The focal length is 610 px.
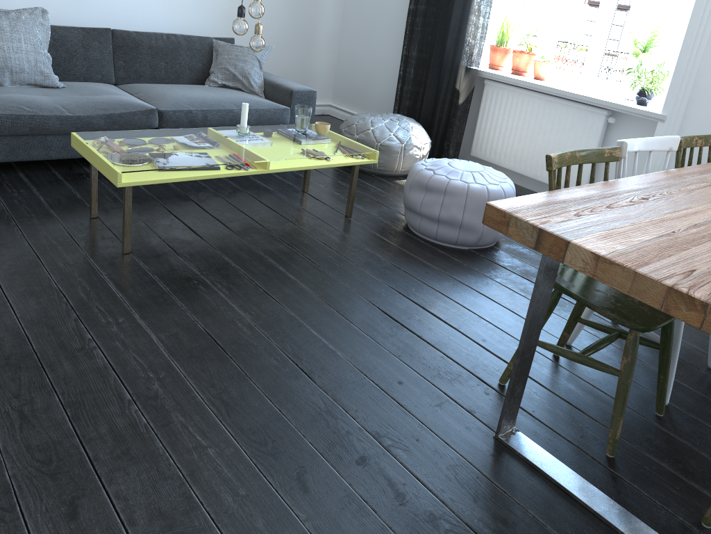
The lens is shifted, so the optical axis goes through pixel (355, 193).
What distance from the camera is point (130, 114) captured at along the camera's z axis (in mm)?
3564

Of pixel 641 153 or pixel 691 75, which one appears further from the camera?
pixel 641 153

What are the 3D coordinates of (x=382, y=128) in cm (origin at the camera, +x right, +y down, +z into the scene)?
(18, -45, 421)

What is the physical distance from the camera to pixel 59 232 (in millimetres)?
2734

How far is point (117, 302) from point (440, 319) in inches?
49.3

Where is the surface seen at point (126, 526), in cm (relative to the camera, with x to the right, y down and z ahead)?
(-52, 75, 138)

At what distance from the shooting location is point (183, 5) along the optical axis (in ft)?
15.6

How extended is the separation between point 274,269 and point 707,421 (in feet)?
5.68

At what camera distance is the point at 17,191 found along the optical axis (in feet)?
10.2

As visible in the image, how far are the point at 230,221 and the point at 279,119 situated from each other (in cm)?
128

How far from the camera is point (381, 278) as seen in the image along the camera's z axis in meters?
2.76

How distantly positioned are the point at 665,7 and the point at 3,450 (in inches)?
167

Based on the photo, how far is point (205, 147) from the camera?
11220 mm

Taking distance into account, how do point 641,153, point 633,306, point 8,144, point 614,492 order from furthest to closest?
point 641,153 → point 8,144 → point 633,306 → point 614,492

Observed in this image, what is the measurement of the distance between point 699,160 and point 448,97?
2208 millimetres

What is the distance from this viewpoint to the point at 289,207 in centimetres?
345

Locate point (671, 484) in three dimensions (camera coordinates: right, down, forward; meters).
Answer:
(0.91, 0.84, 1.76)

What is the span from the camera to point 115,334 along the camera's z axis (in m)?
2.07

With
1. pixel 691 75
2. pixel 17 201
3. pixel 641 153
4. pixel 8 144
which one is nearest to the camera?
pixel 17 201

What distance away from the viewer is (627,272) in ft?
4.53

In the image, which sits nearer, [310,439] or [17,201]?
[310,439]

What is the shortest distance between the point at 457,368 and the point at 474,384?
0.10m

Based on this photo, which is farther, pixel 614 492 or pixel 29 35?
pixel 29 35
